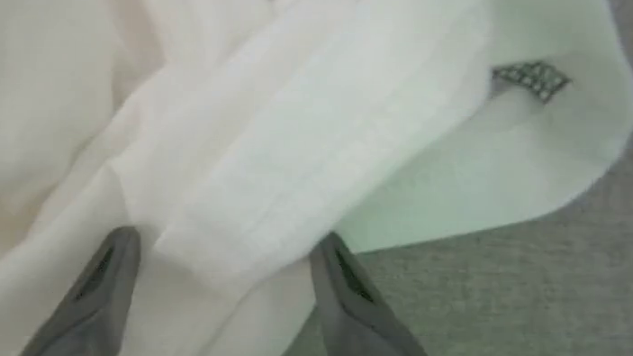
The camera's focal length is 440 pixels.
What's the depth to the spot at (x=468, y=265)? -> Approx. 4.6 inches.
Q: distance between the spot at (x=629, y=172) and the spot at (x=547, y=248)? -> Approx. 1.1 inches.
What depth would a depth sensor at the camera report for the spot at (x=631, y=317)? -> Approx. 4.6 inches.
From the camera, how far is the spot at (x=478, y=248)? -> Approx. 4.6 inches.
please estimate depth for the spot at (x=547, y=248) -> Approx. 4.7 inches.
